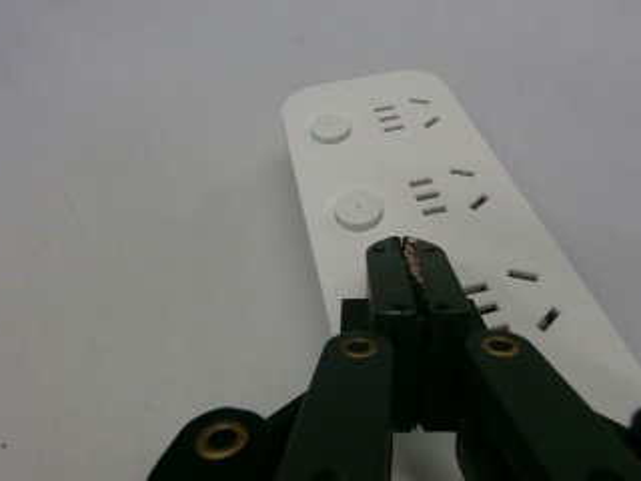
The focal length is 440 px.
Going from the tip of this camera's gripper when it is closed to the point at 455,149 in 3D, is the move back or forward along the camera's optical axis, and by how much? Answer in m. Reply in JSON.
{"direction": "forward", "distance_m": 0.033}

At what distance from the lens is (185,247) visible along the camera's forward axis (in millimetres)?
172

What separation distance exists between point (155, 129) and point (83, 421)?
140mm

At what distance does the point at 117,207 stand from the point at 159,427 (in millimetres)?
99

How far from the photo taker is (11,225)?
0.191 m

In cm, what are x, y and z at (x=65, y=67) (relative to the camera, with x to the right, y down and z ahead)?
(-15.1, -10.4, 27.3)

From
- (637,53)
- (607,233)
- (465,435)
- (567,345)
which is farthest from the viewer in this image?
(637,53)

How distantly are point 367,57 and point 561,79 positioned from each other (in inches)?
4.14

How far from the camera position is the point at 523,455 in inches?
1.91

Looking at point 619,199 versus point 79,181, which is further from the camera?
point 79,181

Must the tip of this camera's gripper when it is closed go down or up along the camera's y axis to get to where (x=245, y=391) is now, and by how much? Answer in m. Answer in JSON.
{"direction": "down", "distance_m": 0.039}

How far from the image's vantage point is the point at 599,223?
15.5 cm

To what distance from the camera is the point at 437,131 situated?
0.494 ft

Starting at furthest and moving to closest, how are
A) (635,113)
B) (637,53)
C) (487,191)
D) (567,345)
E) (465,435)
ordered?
(637,53)
(635,113)
(487,191)
(567,345)
(465,435)

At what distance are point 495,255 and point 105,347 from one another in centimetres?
12.6

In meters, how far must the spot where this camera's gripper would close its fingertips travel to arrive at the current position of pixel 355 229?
0.021

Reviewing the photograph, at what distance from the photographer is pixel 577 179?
17.0cm

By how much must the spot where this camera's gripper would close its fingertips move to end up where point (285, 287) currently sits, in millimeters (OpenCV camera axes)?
(-31, 10, 44)

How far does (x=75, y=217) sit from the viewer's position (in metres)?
0.189

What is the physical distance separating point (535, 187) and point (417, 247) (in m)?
0.104

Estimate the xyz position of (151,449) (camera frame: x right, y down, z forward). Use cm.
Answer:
(-4.7, 5.9, 12.6)

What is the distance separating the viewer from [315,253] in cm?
12.4

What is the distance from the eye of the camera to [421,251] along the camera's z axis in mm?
92

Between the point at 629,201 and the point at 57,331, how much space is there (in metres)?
0.215

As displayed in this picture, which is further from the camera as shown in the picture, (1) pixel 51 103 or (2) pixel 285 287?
(1) pixel 51 103

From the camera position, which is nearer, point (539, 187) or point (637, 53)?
point (539, 187)

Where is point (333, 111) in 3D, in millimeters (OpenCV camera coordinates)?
(5, -49, 165)
